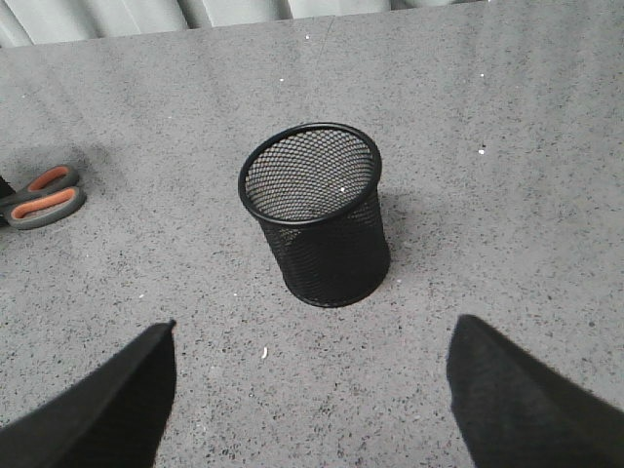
Depth comparison of the bucket at (x=322, y=245) and point (x=534, y=426): the farther is the bucket at (x=322, y=245).
Straight-line distance, the bucket at (x=322, y=245) to point (x=574, y=444): 22.1 cm.
Point (x=121, y=305) appears at a camera distance of 37.3 cm.
Point (x=275, y=25) appears at a camera distance of 63.6 cm.
Of the pair point (x=524, y=432) and point (x=266, y=390), the one farther out is point (x=266, y=390).
The range from the camera to point (x=574, y=444) is 6.5 cm.
The camera sees point (x=165, y=277) at a depth of 38.3 cm.
